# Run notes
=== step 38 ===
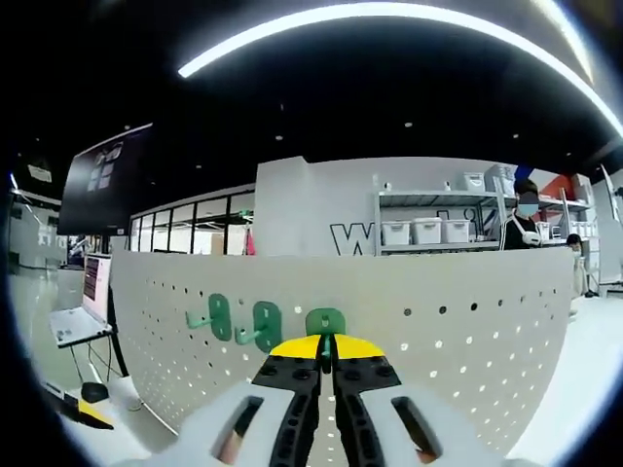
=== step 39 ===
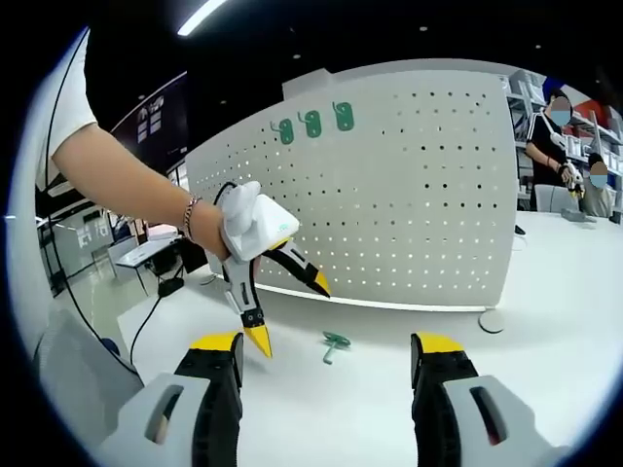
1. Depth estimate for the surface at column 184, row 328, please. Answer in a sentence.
Along the camera's viewing axis, the surface at column 184, row 328 is 328 millimeters out.
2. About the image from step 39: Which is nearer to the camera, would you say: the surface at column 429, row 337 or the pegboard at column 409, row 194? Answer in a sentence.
Of the surface at column 429, row 337 and the pegboard at column 409, row 194, the camera is closer to the surface at column 429, row 337.
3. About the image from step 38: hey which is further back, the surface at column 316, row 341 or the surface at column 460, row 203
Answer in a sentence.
Comparing how far the surface at column 316, row 341 and the surface at column 460, row 203 are from the camera, the farther is the surface at column 460, row 203.
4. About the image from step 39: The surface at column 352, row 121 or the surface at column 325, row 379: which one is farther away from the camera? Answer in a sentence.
Between the surface at column 352, row 121 and the surface at column 325, row 379, the one lying at greater depth is the surface at column 352, row 121.
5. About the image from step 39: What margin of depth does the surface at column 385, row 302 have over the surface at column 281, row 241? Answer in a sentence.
The depth of the surface at column 385, row 302 minus the depth of the surface at column 281, row 241 comes out to 123 millimeters.
